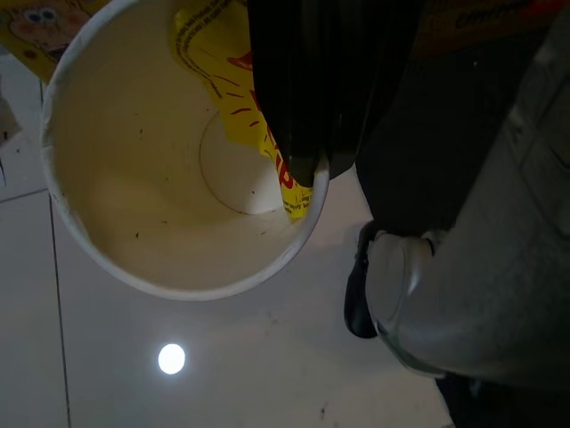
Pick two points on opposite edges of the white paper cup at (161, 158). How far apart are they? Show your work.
True size ≈ 7.4 cm
Opposite edges: (64, 55), (271, 276)
Apparent size = √((271 − 64)² + (276 − 55)²) = 303 px
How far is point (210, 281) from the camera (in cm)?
10.9
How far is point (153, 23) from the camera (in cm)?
8.5
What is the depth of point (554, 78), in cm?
8.5
